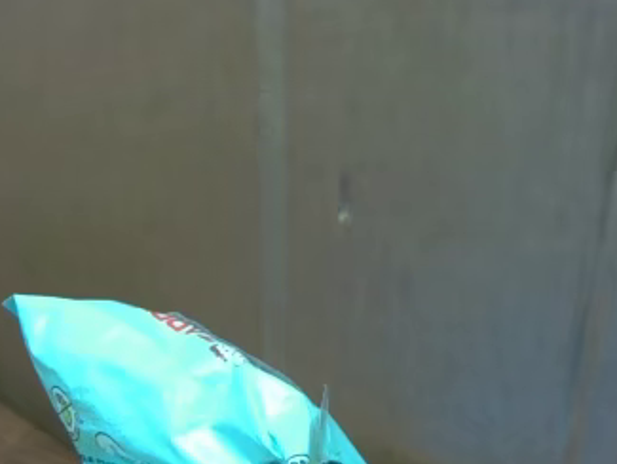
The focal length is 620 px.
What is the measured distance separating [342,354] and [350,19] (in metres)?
0.142

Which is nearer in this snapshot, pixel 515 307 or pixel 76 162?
pixel 515 307

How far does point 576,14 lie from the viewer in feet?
0.626

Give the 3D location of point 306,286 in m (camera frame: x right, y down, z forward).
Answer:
(-0.001, 0.025, 0.284)

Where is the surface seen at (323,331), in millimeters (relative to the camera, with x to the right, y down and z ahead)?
(7, 46, 284)

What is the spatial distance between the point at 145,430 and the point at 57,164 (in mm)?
306

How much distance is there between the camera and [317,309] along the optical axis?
0.282 m

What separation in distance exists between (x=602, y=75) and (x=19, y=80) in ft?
1.128

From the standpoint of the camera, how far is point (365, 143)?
247 mm

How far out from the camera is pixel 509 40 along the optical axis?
20.4 centimetres

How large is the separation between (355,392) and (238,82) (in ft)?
0.493

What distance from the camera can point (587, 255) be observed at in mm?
204

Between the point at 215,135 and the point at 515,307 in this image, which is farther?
the point at 215,135

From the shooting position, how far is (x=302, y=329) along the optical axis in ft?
0.955

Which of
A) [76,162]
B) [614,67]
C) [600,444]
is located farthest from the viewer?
[76,162]

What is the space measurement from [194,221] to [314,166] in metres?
0.086

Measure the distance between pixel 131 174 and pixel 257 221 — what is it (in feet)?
0.309

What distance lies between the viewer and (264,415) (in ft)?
0.395

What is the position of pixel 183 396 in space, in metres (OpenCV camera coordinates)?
(-0.026, 0.034, 0.125)

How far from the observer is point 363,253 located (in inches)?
10.21

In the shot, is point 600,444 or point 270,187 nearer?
point 600,444

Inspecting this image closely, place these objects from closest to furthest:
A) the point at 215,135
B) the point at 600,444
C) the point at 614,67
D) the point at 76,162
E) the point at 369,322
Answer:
the point at 614,67 → the point at 600,444 → the point at 369,322 → the point at 215,135 → the point at 76,162

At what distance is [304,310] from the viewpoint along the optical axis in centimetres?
28.7
